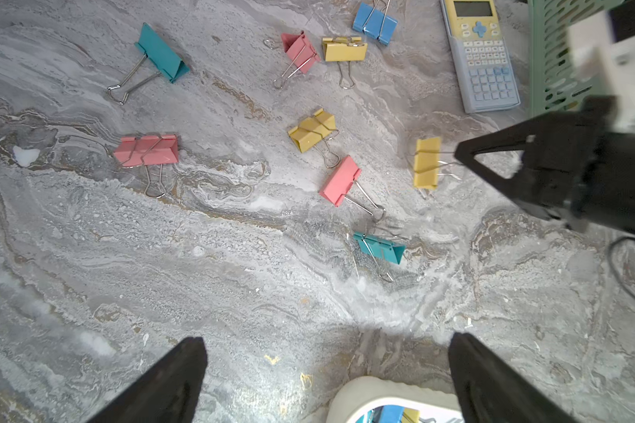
### Viewed in portrait after a clockwise quarter-turn, does the calculator lie toward the bottom or top?
Bottom

### Is a small leftward camera yaw a good way to centre the calculator?
No

### If I widen the canvas only on the side opposite where the blue clip near [381, 248] lies relative to the gripper, do I extend the left or right edge?
Left

### Moving the teal binder clip near [168, 62] which way, left or right, would make it less off-centre in the picture?
Right

### Which direction, right or left, is a sideways-moving arm going if it passes over the yellow clip near [427, 165] before the teal binder clip near [168, 62]?
Left

### If something struck the yellow clip near [427, 165] on its left as seen in the photo, would the yellow clip near [427, 165] move toward the edge or the middle of the frame?
The edge

